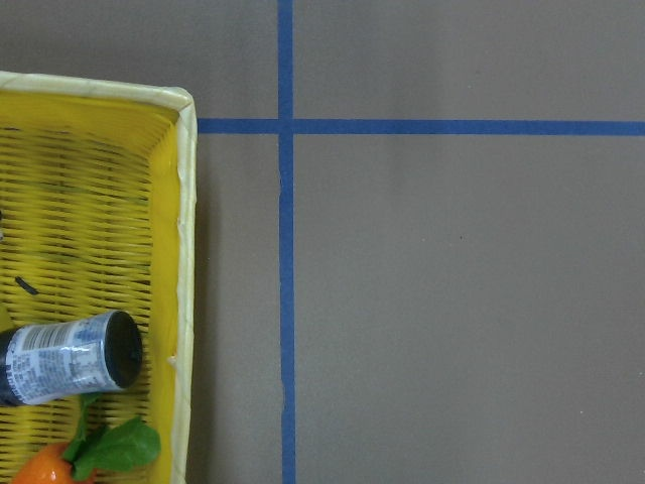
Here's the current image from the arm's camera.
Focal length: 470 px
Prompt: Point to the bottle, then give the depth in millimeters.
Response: (72, 358), 267 millimetres

